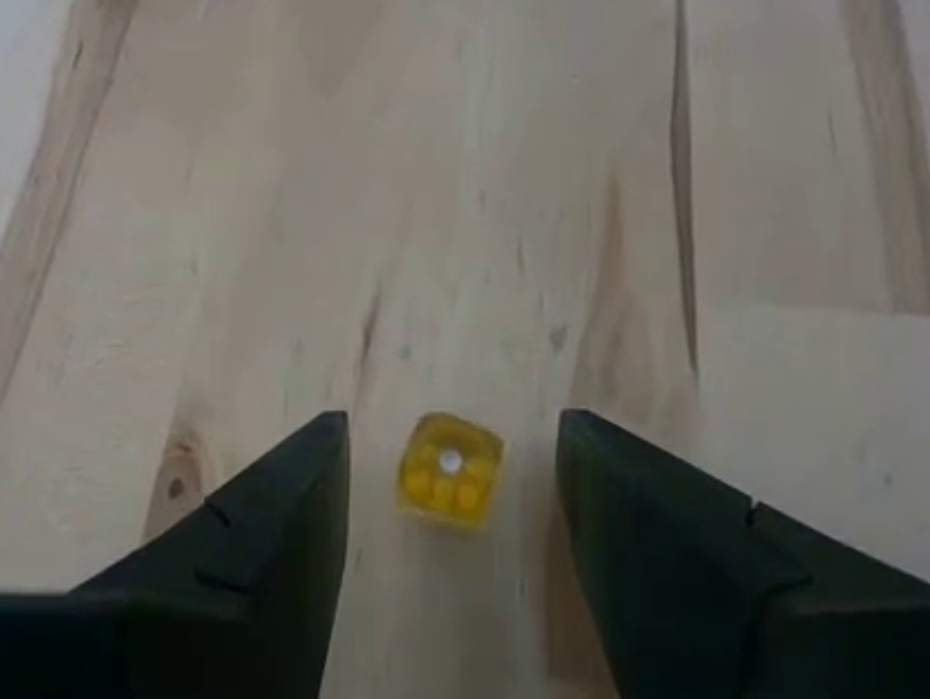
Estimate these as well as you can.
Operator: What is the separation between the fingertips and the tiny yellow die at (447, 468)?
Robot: The gap is 0.5 centimeters.
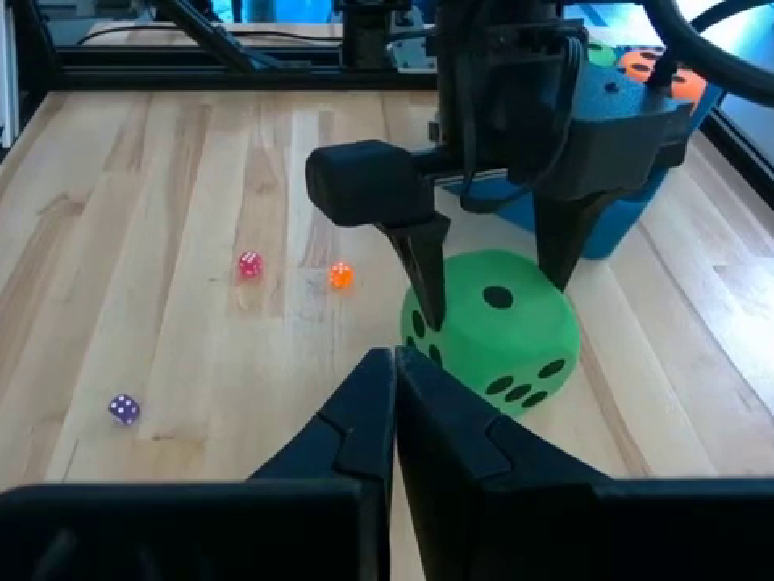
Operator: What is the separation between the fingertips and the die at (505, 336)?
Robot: The gap is 17.5 centimeters.
